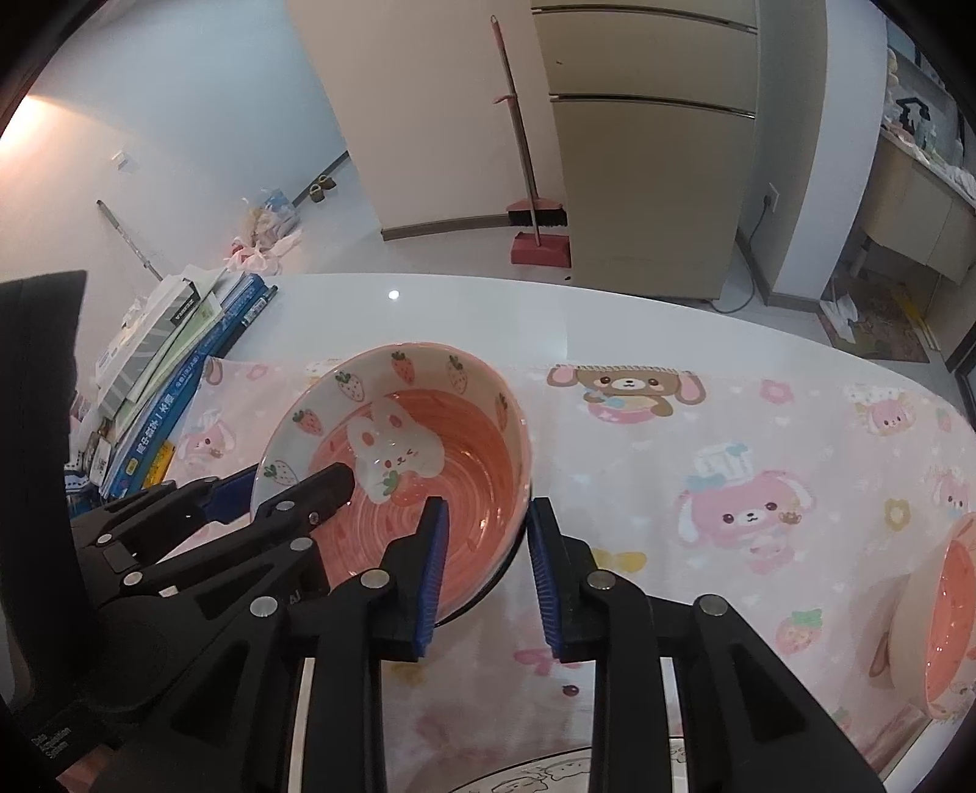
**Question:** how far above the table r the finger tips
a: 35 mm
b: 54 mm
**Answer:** b

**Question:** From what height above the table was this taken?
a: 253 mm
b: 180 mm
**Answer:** b

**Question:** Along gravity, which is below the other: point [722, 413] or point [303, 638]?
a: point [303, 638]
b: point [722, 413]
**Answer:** b

